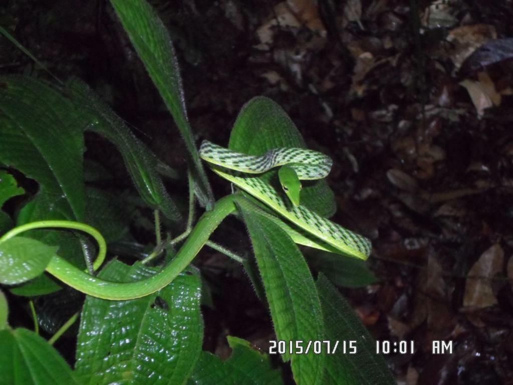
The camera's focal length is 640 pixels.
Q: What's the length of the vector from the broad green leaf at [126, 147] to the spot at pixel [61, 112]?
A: 6.8 cm
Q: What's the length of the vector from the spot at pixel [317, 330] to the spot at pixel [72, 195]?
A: 22.8 cm
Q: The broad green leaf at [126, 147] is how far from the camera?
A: 53.3 cm
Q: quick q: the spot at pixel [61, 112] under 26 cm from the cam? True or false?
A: false
